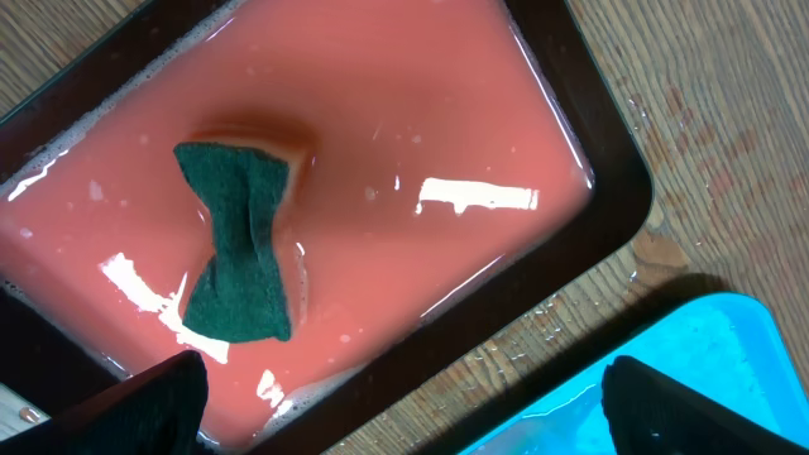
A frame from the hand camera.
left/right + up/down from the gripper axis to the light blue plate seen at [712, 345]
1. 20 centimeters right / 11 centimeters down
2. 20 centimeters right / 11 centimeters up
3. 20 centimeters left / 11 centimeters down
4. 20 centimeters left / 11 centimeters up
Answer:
1
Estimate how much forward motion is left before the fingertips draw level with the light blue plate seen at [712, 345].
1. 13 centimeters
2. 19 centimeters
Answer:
1
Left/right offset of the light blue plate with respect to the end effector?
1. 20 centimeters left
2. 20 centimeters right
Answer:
2
